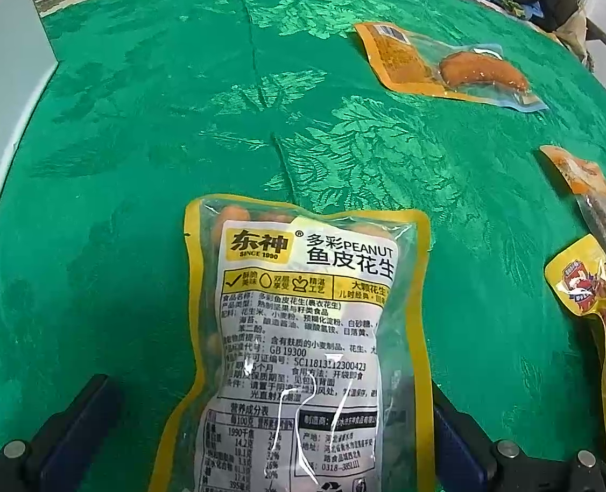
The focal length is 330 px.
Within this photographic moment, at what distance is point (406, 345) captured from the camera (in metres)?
0.094

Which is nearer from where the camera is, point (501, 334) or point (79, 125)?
point (501, 334)

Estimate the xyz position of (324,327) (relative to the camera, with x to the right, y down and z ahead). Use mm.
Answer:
(6, 22, 88)

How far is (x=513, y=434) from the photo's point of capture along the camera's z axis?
103 millimetres

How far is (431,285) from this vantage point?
13.0 centimetres

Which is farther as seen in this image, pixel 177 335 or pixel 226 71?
pixel 226 71

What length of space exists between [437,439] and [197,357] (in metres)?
0.080

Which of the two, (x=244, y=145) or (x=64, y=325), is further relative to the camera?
(x=244, y=145)

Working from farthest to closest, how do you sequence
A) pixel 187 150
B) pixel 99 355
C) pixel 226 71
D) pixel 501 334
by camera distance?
pixel 226 71 → pixel 187 150 → pixel 501 334 → pixel 99 355

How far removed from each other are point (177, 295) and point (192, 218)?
0.029 metres

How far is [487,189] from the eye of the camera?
0.163 meters

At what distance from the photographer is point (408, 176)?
15.7 centimetres

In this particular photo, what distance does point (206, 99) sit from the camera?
0.560ft

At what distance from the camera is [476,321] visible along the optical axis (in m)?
0.125

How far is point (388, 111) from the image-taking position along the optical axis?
0.181 meters

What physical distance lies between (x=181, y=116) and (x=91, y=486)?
179 millimetres

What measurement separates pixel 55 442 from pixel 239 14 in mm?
314

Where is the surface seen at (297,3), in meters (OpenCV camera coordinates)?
(0.004, -0.238, 0.261)

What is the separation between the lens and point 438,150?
171 millimetres

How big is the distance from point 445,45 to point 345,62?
0.117 m

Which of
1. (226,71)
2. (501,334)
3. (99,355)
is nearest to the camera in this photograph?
(99,355)

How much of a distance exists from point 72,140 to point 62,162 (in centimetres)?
1.7

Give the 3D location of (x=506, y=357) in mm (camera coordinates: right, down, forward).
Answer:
(91, 44, 119)
